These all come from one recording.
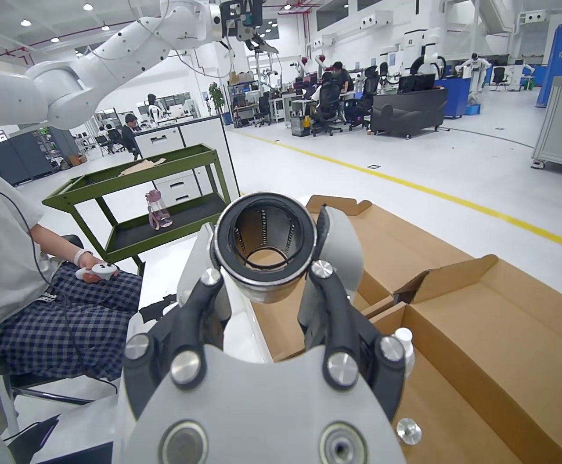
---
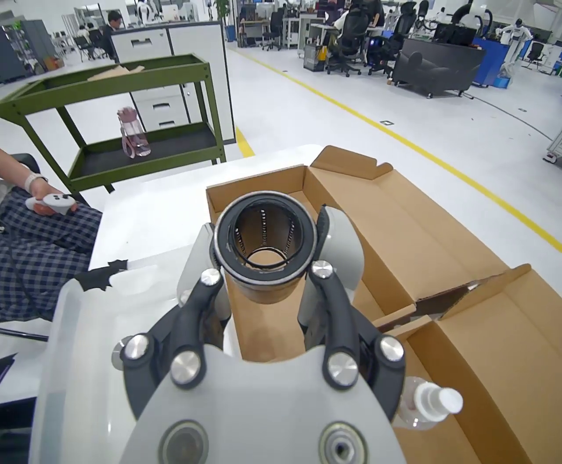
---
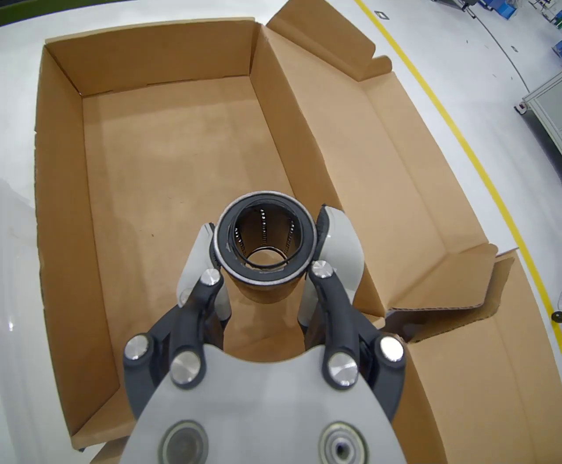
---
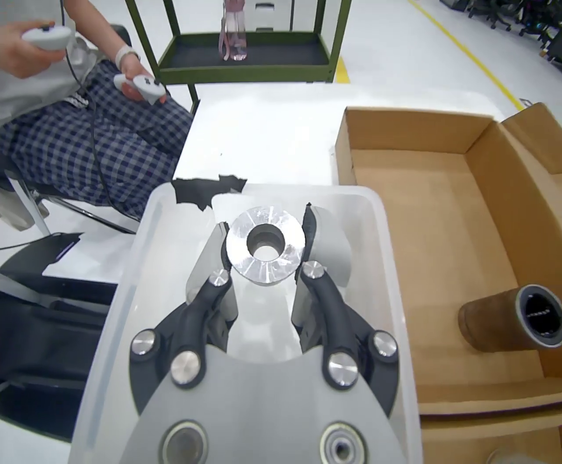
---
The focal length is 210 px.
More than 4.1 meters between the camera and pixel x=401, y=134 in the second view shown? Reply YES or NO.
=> NO
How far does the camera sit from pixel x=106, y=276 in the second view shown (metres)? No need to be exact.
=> 0.3 meters
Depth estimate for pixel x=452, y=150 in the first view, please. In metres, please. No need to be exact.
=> 2.6 meters
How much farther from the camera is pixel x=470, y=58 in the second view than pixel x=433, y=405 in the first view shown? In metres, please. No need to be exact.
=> 2.3 meters
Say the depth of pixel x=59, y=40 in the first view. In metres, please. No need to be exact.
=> 4.4 meters
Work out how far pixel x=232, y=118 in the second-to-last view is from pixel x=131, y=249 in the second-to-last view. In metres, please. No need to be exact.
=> 0.2 meters
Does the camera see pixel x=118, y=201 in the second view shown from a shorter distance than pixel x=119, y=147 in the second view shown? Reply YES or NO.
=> YES
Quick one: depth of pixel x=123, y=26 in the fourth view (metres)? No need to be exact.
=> 0.6 meters
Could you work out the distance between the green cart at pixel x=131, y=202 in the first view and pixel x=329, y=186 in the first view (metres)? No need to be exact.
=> 2.6 meters
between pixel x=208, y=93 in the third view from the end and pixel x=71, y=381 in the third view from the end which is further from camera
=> Pixel x=208, y=93 in the third view from the end
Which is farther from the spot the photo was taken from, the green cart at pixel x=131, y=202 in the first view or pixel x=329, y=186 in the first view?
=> The green cart at pixel x=131, y=202 in the first view
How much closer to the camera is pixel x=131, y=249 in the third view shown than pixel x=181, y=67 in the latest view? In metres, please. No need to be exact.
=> 0.6 meters
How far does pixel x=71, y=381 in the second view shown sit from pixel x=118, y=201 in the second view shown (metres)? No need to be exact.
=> 0.4 meters
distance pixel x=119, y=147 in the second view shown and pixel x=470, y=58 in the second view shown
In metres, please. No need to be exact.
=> 4.3 meters
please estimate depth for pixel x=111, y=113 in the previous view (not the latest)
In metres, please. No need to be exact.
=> 0.2 meters
